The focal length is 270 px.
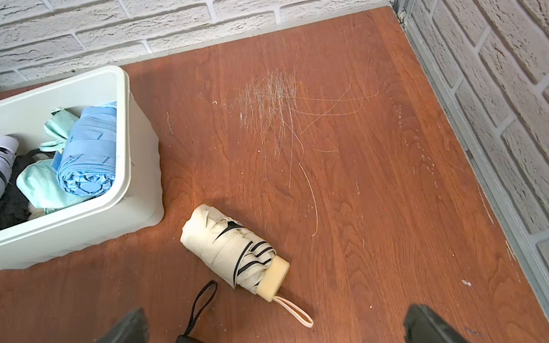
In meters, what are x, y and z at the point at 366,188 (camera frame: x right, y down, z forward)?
(0.143, 0.024, 0.419)

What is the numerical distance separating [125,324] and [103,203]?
0.867ft

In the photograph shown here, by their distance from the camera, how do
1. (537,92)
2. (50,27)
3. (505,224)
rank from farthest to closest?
(50,27), (505,224), (537,92)

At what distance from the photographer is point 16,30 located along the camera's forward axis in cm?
55.1

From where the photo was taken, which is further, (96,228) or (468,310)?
(96,228)

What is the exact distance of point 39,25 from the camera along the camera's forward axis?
55.1cm

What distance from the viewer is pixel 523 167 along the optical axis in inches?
14.44

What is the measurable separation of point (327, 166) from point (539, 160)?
276 mm

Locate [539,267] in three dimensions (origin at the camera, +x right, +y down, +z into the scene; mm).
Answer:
(373, 125, 373)

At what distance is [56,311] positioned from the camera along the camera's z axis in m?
0.41

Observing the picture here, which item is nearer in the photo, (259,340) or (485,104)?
(259,340)

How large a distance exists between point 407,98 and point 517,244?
0.875 feet

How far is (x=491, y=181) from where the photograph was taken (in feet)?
1.40

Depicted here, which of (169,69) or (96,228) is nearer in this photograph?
(96,228)

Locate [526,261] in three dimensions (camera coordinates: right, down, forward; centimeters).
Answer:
(36.4, 12.1, 38.4)

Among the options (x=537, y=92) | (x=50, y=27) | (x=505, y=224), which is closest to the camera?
(x=537, y=92)

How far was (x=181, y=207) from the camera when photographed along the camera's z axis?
0.45m

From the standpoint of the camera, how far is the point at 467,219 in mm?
380

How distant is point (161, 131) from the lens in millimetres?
524

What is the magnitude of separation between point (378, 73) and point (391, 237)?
29.1 centimetres

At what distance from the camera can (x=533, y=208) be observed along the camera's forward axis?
364mm

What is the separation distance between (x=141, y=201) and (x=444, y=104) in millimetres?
541

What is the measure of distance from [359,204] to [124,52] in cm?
59.1
